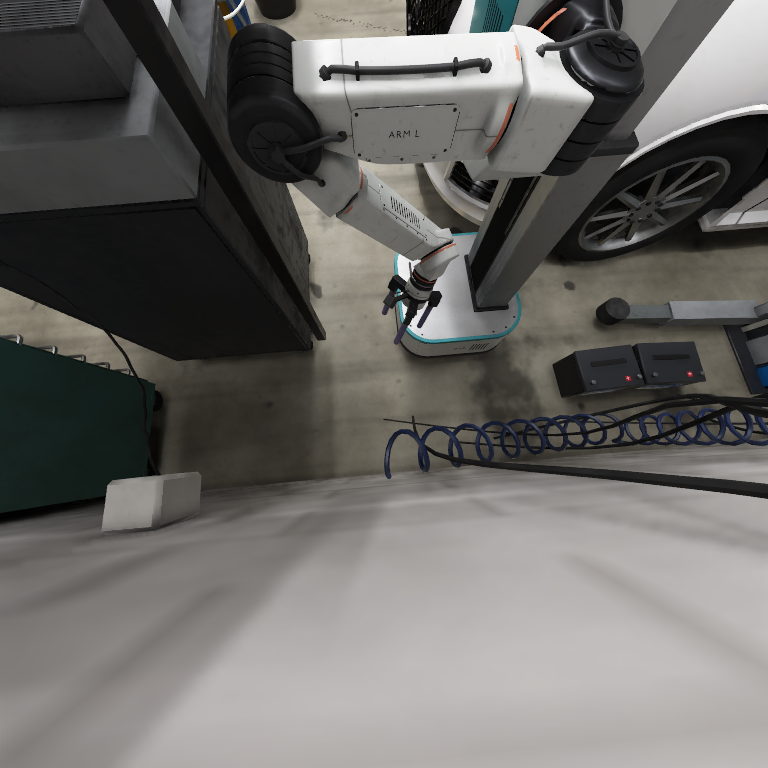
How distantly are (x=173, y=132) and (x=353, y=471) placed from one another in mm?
1138

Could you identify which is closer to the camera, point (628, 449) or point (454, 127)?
point (454, 127)

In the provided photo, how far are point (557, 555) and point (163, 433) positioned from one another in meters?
1.568

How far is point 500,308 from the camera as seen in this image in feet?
3.675

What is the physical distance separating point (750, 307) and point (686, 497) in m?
1.639

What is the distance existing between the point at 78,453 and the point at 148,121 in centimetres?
100.3

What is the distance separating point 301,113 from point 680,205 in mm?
1698

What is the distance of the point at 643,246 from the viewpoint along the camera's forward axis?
135.6cm

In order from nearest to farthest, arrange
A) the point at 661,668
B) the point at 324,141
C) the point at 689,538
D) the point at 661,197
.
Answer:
the point at 661,668
the point at 689,538
the point at 324,141
the point at 661,197

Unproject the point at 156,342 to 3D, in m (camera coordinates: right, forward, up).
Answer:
(-0.861, 1.054, 0.157)

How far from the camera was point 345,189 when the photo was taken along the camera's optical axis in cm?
40.9

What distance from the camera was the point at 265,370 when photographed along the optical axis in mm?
1349

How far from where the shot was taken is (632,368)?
1.149m

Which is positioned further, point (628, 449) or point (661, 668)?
point (628, 449)

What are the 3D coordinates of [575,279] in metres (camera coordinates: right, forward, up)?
(0.994, 1.446, 0.543)

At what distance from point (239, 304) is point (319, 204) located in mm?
541

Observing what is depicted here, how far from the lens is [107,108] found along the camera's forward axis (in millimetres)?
417

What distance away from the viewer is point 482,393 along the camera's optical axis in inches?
51.67

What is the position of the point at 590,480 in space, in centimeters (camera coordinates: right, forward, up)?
(43.4, 58.5, -20.3)

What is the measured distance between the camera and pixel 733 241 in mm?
1489

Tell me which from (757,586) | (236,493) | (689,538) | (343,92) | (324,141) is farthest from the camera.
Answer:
(236,493)

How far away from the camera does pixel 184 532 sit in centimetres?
44.5

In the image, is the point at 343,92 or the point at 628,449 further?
the point at 628,449
